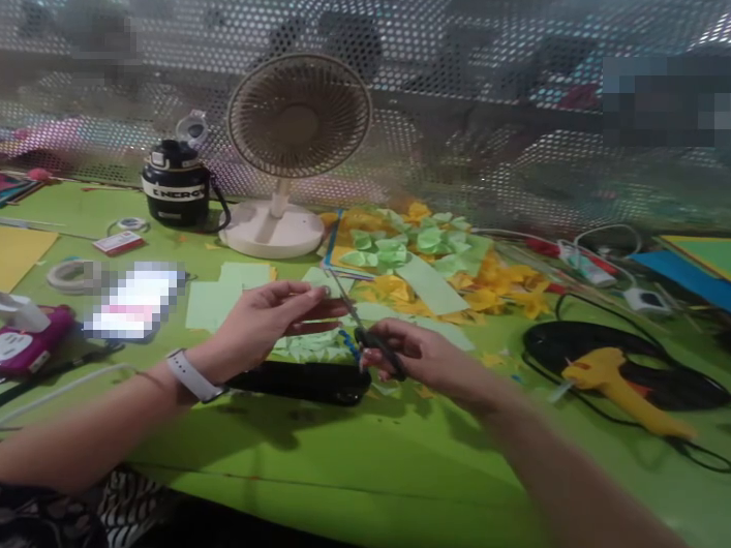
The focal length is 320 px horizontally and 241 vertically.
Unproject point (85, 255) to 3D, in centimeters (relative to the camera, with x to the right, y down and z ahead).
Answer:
(-42.1, -4.1, 39.3)

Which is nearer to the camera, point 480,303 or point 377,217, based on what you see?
point 480,303

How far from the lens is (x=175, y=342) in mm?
333

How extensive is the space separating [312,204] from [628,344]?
56.5 centimetres

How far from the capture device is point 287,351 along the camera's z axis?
375 millimetres

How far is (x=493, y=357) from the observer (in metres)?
0.482

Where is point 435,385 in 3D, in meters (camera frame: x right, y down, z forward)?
(0.050, 0.114, 0.278)

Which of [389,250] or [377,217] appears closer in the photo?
[389,250]

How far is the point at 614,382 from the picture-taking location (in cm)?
46.7

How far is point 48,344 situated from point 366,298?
42.0cm

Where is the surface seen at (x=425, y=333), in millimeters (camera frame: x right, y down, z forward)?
(49, 70, 320)

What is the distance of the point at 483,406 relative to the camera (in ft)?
0.952

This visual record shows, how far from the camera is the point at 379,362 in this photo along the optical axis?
26.6 cm

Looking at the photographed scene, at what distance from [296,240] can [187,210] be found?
7.84 inches

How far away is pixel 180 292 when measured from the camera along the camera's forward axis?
40.2cm

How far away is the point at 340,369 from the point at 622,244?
73.6cm

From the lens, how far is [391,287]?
1.706 feet

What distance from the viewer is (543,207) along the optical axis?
94.2cm

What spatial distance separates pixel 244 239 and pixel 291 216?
0.118m

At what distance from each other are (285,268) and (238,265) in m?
0.075
